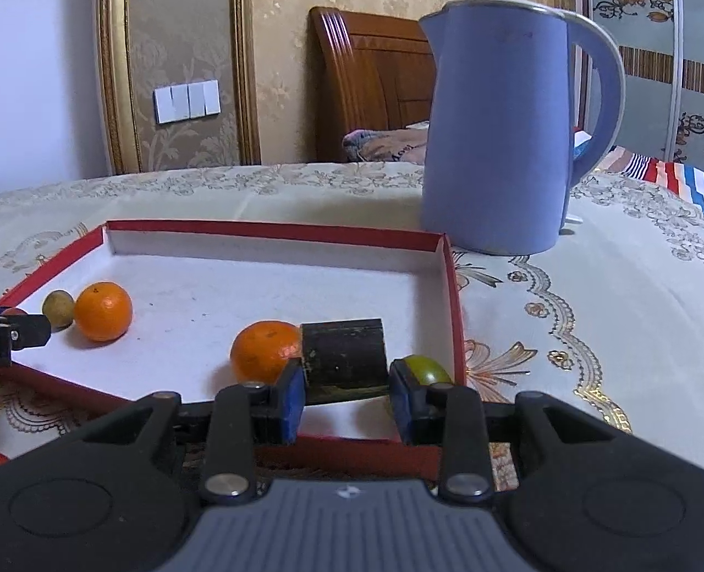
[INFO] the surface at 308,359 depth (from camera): 14cm
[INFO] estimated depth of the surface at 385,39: 118cm
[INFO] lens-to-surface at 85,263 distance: 32cm
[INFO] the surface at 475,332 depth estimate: 26cm
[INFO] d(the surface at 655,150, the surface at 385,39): 266cm
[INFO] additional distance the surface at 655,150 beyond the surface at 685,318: 222cm
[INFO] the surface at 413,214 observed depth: 43cm
